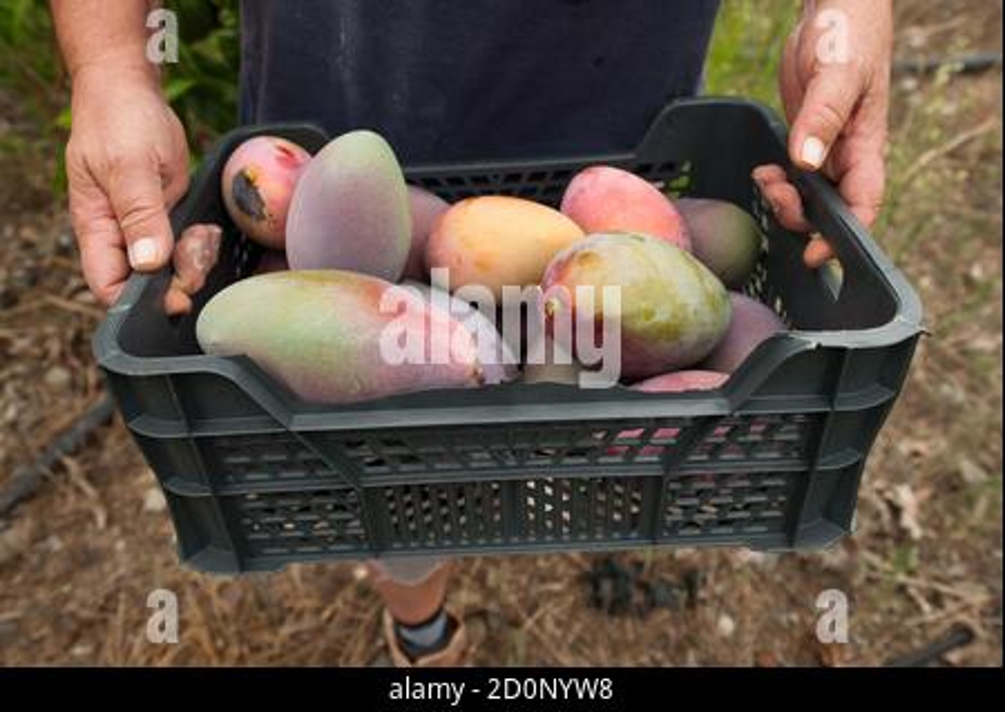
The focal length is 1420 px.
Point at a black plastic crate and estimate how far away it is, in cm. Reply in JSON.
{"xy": [530, 434], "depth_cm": 81.6}
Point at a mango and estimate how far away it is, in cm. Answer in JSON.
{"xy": [338, 335], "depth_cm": 83.2}
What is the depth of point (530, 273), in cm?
96.0
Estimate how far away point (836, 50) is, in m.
0.968
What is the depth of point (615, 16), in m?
1.055
